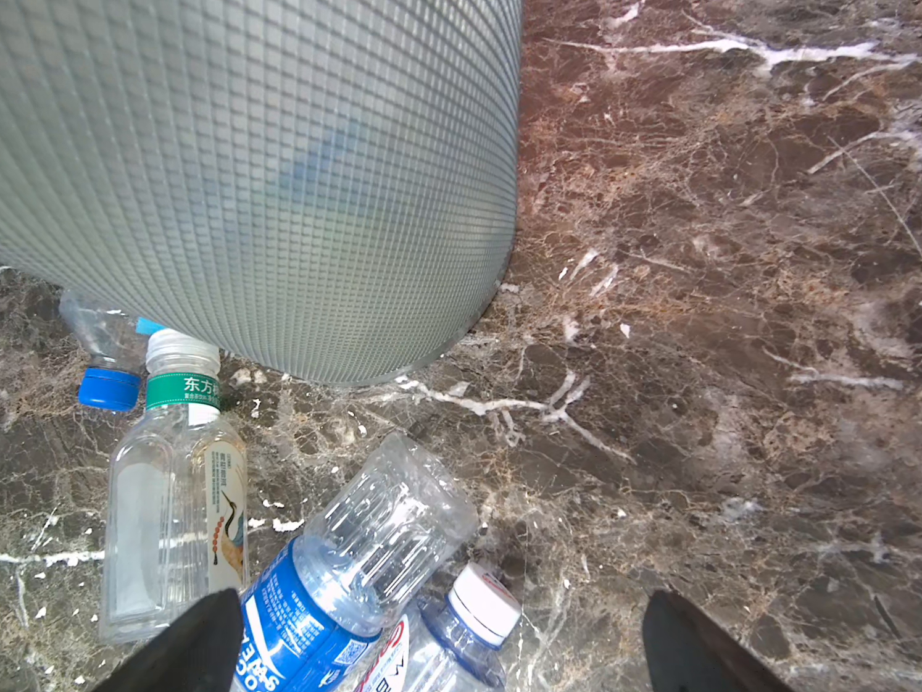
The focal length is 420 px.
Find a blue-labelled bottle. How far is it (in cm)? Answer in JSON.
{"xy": [335, 589], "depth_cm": 18.3}
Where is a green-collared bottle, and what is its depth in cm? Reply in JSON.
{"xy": [174, 545], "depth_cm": 21.2}
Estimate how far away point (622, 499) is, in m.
0.22
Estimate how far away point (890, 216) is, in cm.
22.6
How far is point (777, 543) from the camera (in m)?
0.20
